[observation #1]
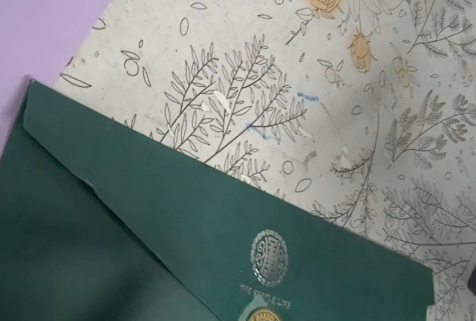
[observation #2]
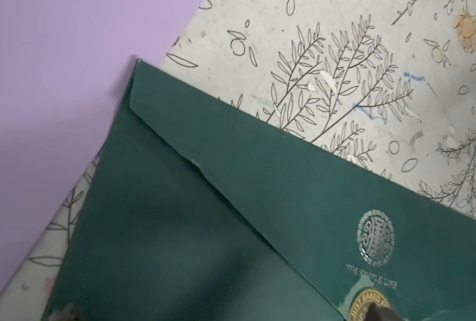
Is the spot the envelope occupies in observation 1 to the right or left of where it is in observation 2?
left
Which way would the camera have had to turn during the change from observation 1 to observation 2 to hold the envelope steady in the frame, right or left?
right
